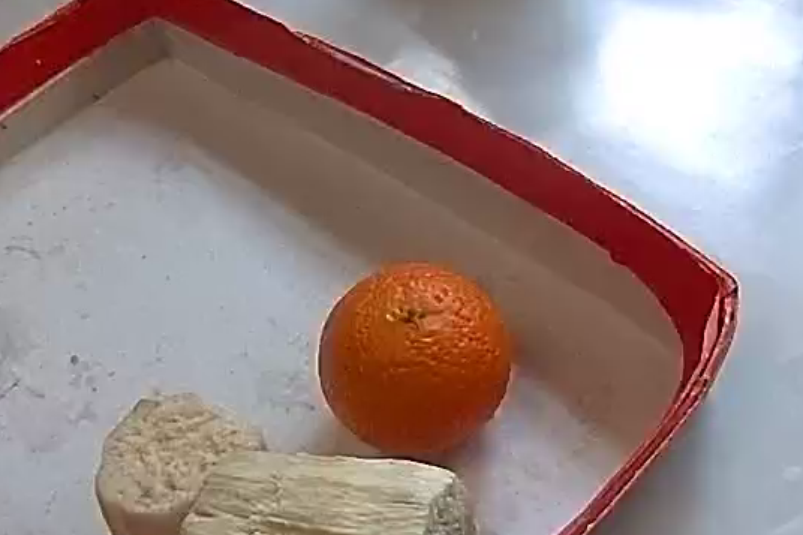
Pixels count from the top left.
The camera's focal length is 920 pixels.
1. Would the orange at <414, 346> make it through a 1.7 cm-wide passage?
no
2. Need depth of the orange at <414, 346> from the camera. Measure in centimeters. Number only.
16.3
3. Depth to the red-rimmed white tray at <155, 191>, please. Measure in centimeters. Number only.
24.3
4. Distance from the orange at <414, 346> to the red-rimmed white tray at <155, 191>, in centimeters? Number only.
10.8
